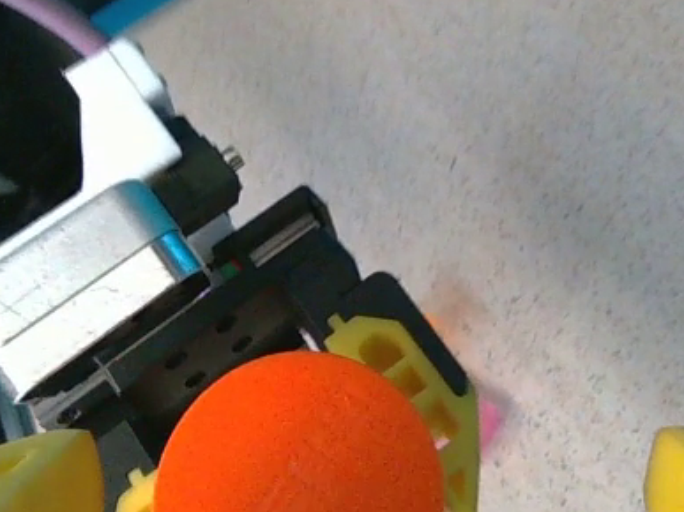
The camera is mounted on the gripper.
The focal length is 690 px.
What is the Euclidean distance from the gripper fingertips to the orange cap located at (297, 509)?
Measured at the fingertips, my distance to the orange cap located at (297, 509) is 2.8 cm.
